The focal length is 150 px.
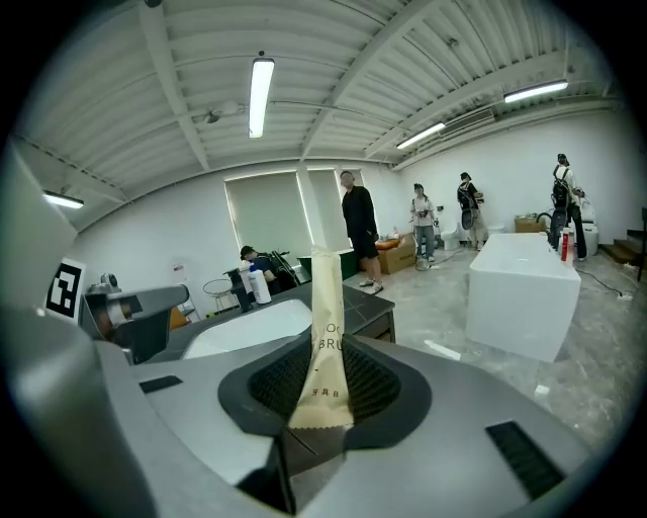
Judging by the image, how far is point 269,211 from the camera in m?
3.025

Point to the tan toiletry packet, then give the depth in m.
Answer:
[327,333], 0.103 m

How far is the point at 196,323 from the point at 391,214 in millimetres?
4754

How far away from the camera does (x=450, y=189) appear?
3.097 m

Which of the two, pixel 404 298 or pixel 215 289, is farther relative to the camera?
pixel 215 289

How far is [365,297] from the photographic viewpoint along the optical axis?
1.561 ft

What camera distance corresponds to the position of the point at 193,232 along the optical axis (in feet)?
7.550

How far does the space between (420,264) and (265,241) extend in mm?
3159

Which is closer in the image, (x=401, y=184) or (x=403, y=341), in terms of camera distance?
(x=403, y=341)

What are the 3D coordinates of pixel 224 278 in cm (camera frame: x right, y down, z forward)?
(-192.8, 37.9, 261.2)

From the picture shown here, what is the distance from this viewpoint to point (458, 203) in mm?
3028

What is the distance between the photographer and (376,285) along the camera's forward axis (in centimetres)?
227.1

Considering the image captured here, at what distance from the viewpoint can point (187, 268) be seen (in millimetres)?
2252

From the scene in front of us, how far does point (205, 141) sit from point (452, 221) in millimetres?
5555

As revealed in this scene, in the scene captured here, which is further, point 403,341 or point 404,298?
point 404,298

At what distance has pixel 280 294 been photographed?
70.7cm

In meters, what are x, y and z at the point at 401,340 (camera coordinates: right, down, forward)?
(0.649, 0.693, 1.133)

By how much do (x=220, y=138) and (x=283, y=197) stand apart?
1676 mm
